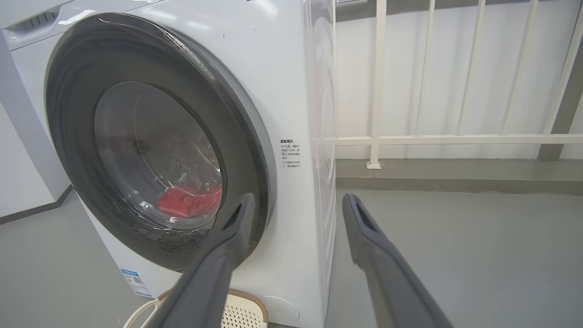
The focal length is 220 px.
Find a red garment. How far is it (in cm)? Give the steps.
Location: (179, 204)
Edge pixels: (189, 187), (190, 217)
Apparent span = sqrt((190 - 189)^2 + (217 - 187)^2) = 30 px
Actual span: about 7.4 cm
Depth = focal length * actual span / apparent span = 220 * 7.4 / 30 = 54.3 cm
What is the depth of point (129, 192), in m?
0.507
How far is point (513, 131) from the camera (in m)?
1.095
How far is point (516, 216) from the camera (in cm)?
87.0
